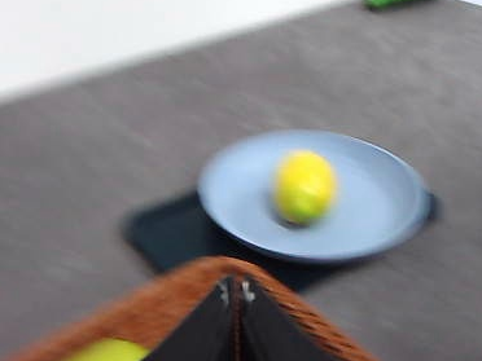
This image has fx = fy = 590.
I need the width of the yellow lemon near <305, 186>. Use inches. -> ~2.2 inches
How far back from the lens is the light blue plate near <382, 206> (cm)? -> ~55.7 centimeters
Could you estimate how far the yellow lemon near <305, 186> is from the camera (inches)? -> ~20.2 inches
